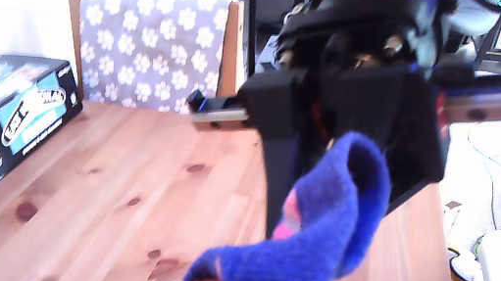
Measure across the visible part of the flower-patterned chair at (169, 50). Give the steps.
Physical span ≈ 31.8 cm
Edges: (75, 50), (241, 50)
Span in the image = 241 − 75 = 166 px
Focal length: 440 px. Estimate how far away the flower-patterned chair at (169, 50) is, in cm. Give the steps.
Depth = focal length × physical span / span in the image = 440 × 31.8 / 166 = 84.3 cm
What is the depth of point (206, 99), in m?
0.23
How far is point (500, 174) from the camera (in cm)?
193.2
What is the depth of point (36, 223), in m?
0.56
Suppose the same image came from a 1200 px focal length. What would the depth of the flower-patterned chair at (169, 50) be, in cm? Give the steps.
Depth = focal length × physical span / span in the image = 1200 × 31.8 / 166 = 229.9 cm
